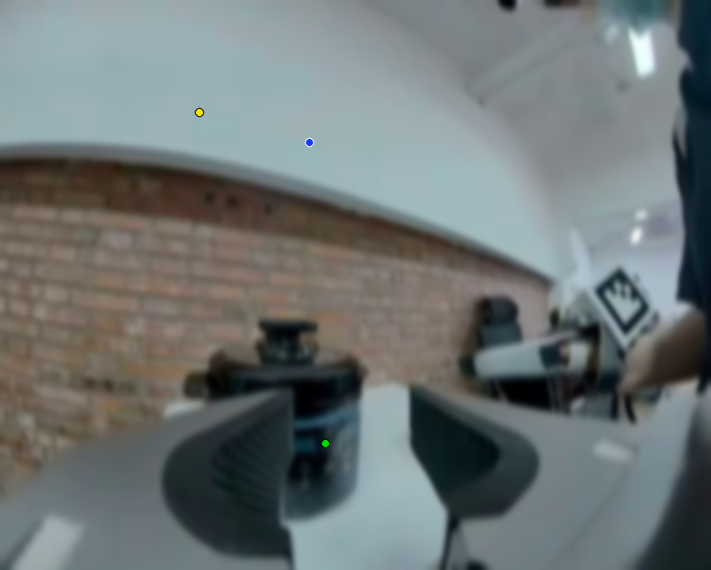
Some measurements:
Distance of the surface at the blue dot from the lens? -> The depth is 63.2 centimetres.
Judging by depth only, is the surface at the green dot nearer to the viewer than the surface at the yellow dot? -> Yes
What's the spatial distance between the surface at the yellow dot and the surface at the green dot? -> About 82.9 centimetres, straight-line.
